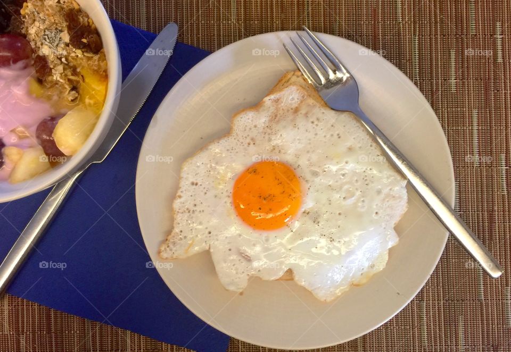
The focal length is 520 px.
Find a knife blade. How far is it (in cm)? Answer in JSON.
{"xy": [138, 88], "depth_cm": 32.5}
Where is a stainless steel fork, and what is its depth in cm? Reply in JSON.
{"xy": [347, 100], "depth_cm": 32.7}
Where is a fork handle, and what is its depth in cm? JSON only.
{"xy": [435, 202], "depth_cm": 31.8}
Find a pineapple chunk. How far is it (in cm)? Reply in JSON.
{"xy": [74, 130], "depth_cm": 25.6}
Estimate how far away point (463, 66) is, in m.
0.359
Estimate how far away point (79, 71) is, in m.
0.266
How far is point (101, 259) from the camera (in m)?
0.349
